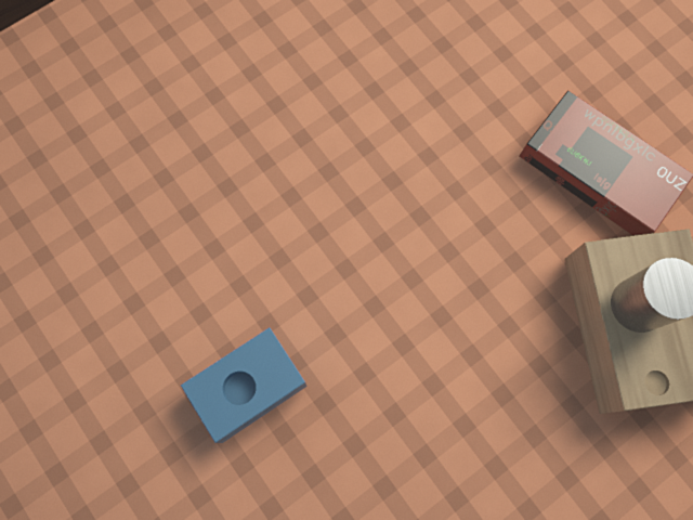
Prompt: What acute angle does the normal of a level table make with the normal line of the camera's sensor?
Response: 15 deg

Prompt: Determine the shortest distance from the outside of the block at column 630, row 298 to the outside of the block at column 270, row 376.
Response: 18.1 centimetres

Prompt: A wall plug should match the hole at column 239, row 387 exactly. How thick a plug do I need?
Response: 2.0 centimetres

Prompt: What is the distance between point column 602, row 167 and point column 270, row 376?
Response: 25.5 centimetres

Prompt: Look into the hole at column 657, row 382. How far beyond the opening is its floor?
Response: 0.4 centimetres

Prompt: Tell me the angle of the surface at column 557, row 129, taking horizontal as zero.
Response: 0 deg

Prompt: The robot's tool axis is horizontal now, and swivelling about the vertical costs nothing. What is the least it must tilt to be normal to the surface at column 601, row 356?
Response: 0 deg

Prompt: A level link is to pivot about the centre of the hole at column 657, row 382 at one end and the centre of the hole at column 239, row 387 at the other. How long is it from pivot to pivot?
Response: 24.5 centimetres

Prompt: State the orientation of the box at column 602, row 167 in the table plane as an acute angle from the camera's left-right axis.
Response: 38 deg

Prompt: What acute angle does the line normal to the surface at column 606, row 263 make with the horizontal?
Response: 90 deg

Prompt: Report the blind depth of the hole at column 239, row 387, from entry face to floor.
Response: 1.0 centimetres

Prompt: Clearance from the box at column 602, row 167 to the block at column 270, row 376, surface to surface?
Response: 20.8 centimetres

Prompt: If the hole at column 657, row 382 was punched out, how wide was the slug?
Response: 1.5 centimetres

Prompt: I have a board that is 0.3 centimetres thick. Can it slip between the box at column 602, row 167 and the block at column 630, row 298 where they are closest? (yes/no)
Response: yes

